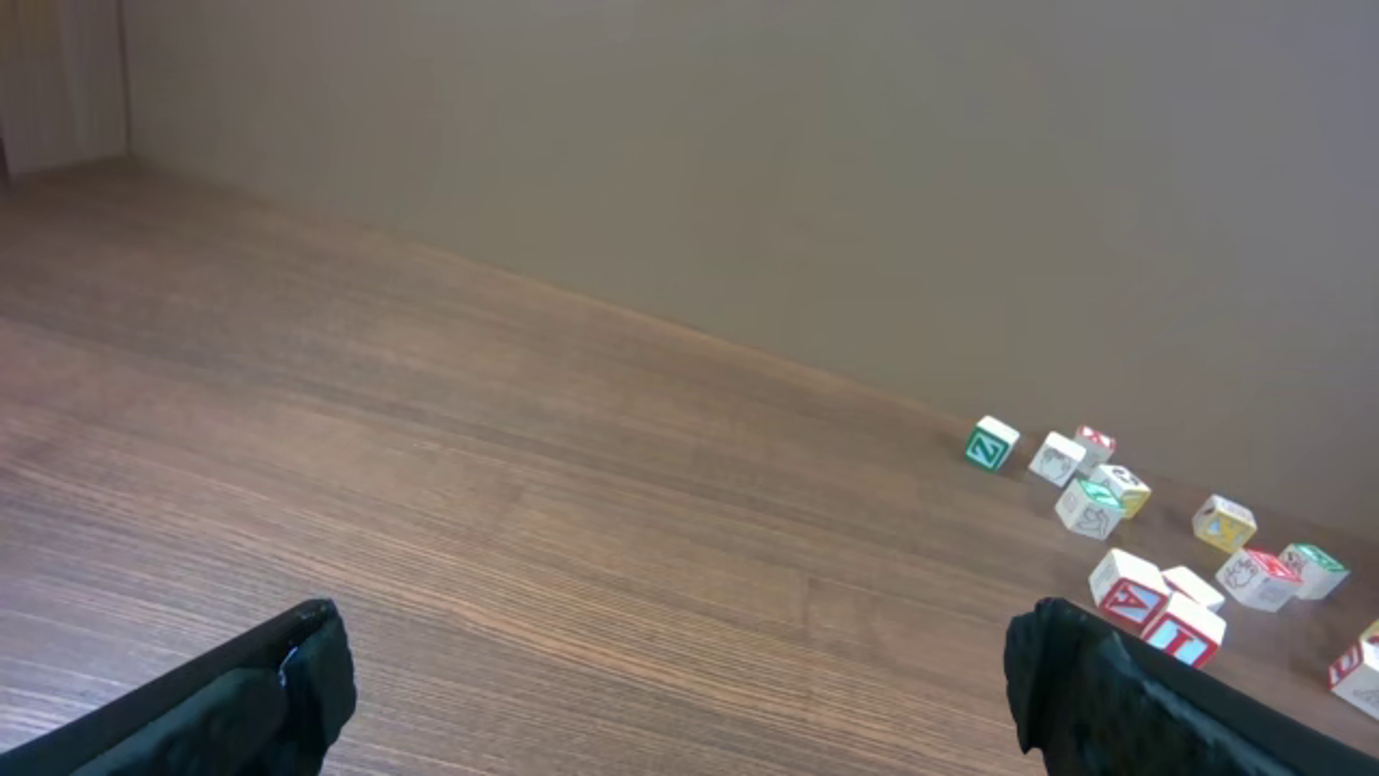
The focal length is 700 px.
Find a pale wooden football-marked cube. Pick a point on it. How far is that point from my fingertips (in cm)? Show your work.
Where the fingertips would meet: at (684, 637), depth ≈ 9.5 cm
Pale wooden football-marked cube: at (1261, 583), depth ≈ 48.3 cm
Ahead = object depth - fingertip depth = 48.3 - 9.5 = 38.8 cm
Right of the fingertips ≈ 39.9 cm
Down from the fingertips ≈ 10.1 cm
Distance = √(ahead² + right² + down²) = √(38.8² + 39.9² + 10.1²) = 56.6 cm
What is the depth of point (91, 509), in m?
0.29
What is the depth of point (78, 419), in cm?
33.7
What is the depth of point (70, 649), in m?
0.24
